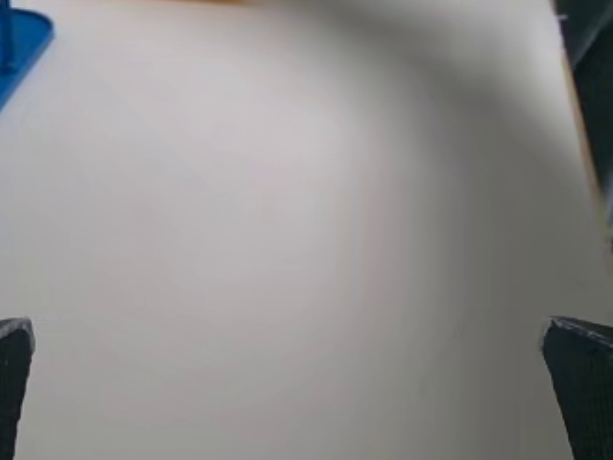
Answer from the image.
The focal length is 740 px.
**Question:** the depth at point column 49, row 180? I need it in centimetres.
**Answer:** ~24.7 cm.

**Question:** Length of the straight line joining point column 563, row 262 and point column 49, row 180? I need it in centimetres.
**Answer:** ~18.1 cm.

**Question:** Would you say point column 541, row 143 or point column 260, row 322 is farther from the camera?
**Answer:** Point column 541, row 143.

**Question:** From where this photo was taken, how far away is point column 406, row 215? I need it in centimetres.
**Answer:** ~27.3 cm.

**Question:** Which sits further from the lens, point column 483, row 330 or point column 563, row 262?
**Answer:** Point column 563, row 262.

